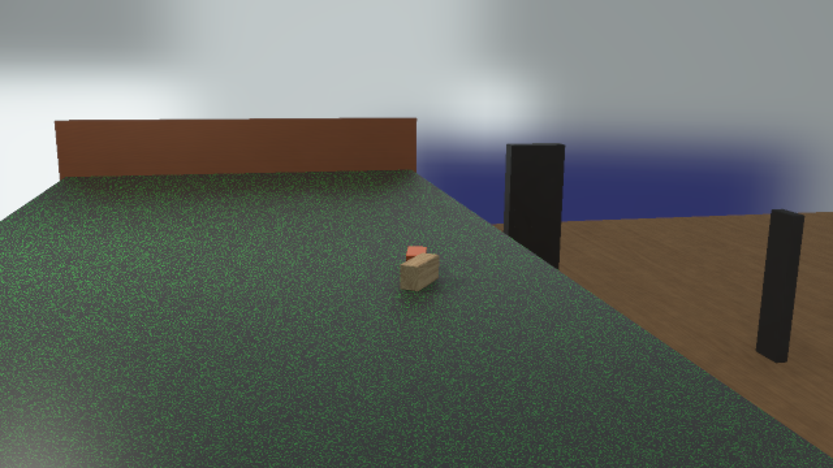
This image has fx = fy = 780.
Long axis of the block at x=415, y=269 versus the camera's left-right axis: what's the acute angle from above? 66°.
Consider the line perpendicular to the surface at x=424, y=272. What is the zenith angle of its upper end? 89°.
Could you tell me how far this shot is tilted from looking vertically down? 77°.
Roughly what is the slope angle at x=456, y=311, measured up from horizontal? 0°.
